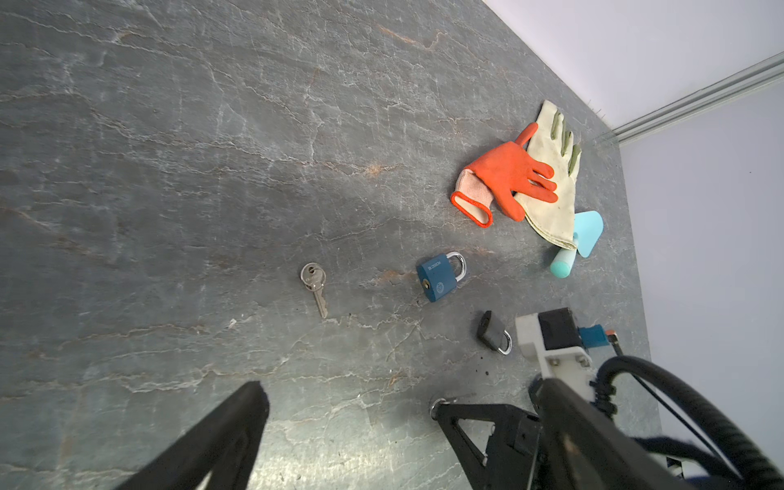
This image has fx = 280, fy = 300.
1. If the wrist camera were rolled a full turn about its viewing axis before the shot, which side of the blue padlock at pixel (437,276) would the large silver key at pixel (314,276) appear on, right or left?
left
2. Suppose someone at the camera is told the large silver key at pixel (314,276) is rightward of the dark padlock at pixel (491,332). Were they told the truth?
no
